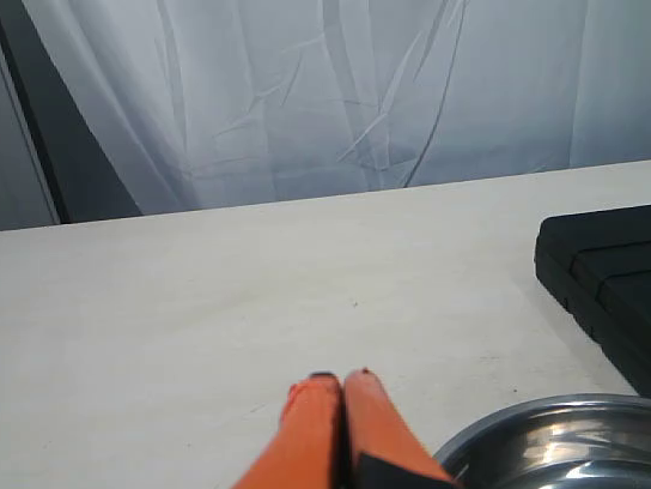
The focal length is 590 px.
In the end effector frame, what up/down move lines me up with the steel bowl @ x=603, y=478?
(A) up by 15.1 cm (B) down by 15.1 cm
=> (B)
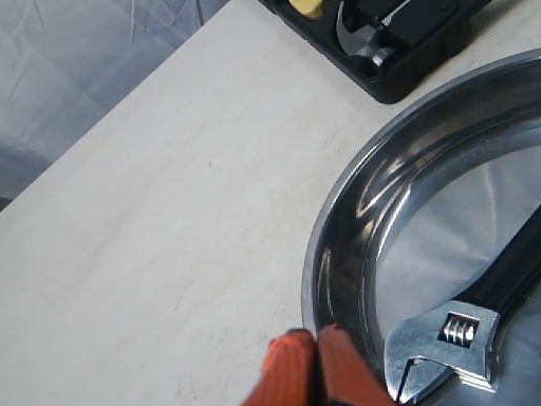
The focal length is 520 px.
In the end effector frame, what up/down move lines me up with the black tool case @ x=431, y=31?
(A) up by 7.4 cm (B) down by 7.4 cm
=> (A)
